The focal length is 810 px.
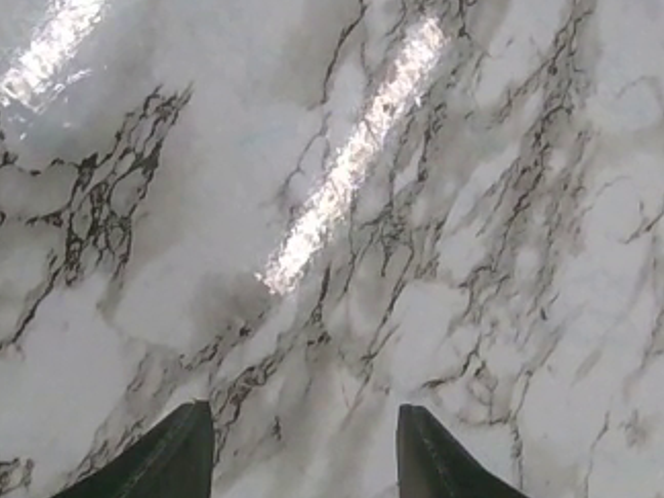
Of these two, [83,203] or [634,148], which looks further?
[634,148]

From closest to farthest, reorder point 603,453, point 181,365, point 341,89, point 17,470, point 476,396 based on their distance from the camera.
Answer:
point 17,470 → point 181,365 → point 341,89 → point 476,396 → point 603,453

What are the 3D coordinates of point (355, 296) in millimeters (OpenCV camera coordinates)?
(8, 17, 282)

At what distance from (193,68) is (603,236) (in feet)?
0.591

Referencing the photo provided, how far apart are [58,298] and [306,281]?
81 mm

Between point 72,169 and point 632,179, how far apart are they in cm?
22.5

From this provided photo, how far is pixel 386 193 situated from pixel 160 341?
3.72 inches

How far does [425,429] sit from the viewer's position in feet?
0.407

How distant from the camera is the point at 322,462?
0.277 metres

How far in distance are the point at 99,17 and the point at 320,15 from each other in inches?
2.86

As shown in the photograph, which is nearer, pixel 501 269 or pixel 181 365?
pixel 181 365

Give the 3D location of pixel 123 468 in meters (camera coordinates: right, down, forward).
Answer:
(-0.028, 0.030, 0.107)

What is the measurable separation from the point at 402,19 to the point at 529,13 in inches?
2.23

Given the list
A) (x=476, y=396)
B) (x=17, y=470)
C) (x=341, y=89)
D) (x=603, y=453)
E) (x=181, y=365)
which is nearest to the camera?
(x=17, y=470)

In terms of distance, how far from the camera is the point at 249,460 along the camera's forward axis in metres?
0.265

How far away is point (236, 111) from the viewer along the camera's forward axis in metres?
0.262

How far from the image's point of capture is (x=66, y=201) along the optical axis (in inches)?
9.42

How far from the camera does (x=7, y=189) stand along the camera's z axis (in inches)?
9.14

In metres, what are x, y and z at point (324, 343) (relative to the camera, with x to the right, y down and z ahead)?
(-0.003, 0.033, 0.277)

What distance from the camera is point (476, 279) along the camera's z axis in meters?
0.304

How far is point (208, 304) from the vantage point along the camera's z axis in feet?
0.848

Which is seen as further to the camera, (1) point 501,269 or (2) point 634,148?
(2) point 634,148

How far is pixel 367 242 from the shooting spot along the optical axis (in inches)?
11.17
